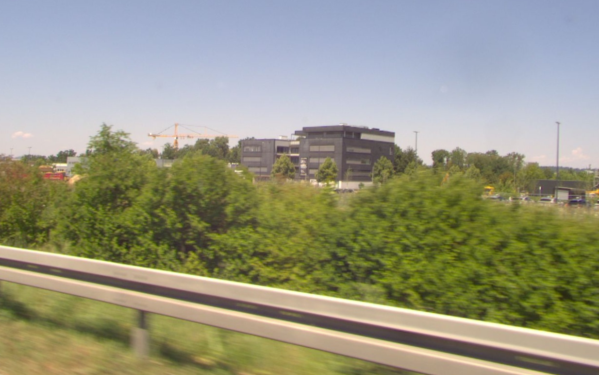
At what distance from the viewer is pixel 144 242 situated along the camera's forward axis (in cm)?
1754

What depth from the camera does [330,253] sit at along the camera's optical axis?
14972 millimetres

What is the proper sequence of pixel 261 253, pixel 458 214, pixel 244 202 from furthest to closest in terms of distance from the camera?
1. pixel 261 253
2. pixel 244 202
3. pixel 458 214

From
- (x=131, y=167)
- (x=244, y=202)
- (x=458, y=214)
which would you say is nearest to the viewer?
(x=458, y=214)

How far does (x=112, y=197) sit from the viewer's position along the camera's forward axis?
61.3 ft

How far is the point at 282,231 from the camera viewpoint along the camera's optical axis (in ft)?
50.9

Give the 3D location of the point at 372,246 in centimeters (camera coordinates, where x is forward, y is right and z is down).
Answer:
(1365, 201, 158)

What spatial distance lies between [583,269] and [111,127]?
1726cm

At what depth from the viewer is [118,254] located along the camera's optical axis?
1962cm

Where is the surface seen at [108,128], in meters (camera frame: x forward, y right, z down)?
(19.87, -8.21, -2.42)

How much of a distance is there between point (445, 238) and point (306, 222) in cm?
430

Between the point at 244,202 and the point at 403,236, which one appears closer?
the point at 403,236

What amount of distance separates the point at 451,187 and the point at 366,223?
2.52 metres

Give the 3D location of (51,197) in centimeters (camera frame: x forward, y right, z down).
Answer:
(2442, -1316, 53)

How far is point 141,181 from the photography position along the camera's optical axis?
64.9 feet

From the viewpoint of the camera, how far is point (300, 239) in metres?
15.2

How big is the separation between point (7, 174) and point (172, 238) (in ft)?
35.2

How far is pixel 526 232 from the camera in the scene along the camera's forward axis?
39.5ft

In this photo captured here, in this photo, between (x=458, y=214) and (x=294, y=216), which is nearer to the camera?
(x=458, y=214)

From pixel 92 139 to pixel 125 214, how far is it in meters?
4.72

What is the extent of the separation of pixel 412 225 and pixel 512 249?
8.32 ft

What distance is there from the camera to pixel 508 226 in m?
12.2
